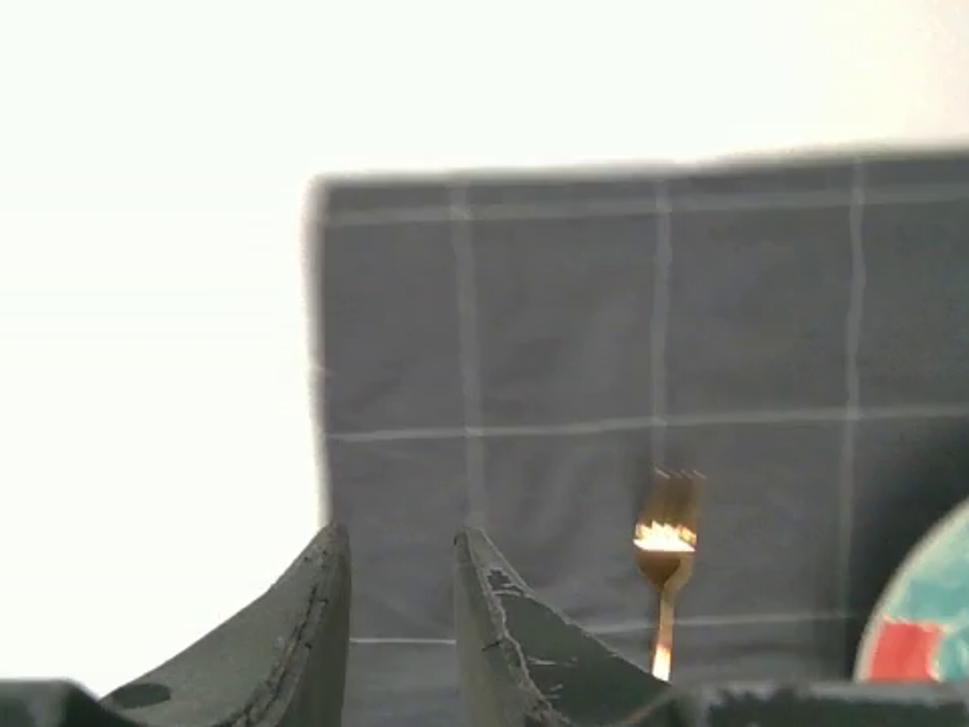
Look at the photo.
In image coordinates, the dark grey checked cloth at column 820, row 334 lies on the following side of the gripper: right.
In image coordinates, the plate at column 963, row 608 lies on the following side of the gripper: right.
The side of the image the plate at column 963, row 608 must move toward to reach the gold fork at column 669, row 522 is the left.
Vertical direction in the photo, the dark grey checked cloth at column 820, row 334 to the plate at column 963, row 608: down.
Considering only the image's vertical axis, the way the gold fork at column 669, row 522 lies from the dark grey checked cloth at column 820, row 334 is down.
